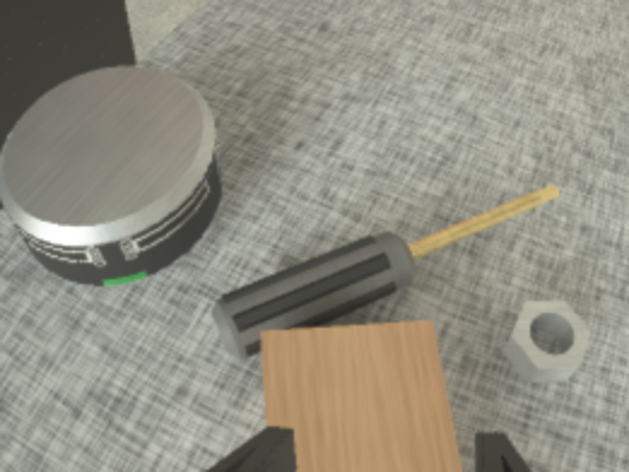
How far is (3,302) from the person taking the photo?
21.6 centimetres

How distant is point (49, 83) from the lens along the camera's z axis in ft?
2.286

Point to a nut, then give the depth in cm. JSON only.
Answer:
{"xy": [555, 326], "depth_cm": 20.5}

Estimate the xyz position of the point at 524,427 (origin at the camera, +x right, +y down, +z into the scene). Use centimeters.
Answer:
(6.8, 6.5, 19.1)

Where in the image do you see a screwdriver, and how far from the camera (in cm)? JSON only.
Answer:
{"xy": [341, 280], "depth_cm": 19.8}

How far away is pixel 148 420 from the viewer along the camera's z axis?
0.193 metres

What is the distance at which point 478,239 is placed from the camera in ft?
0.766

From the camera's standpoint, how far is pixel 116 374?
7.96 inches

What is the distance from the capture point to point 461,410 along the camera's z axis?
19.5 centimetres

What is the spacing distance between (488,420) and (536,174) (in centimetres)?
11.4

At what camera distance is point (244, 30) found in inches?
11.98

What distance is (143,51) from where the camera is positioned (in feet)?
5.378

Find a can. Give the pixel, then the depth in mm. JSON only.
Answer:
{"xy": [112, 174], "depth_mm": 205}

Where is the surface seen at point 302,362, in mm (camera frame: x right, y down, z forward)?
(-4, 35, 173)
